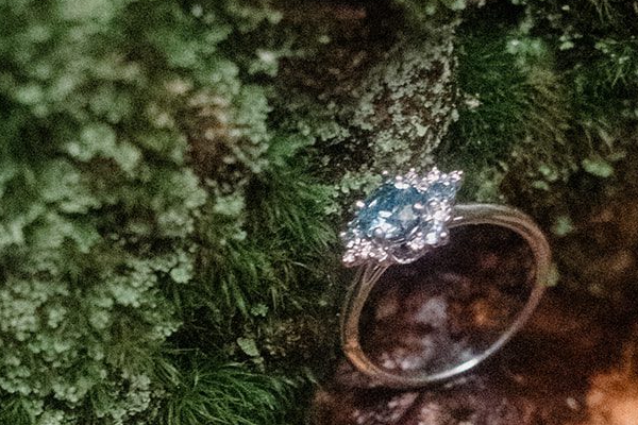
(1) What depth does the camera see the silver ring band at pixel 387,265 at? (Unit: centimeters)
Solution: 10.4cm
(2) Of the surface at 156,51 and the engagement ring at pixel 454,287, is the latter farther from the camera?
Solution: yes
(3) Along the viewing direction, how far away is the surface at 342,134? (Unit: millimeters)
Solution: 97mm
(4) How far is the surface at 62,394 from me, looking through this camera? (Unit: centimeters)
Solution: 9.5cm
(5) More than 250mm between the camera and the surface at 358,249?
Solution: no
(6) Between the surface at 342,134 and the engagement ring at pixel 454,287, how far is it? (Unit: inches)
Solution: 0.8in
